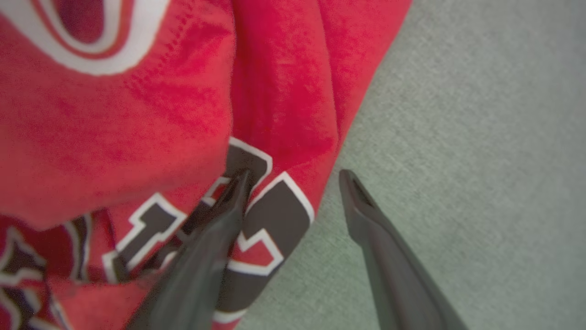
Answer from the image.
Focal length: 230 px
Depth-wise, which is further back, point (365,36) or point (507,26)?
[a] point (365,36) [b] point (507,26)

b

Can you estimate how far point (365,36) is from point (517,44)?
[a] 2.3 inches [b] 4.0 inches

b

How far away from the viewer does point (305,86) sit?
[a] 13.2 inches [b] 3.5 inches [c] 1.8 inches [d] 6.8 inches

b

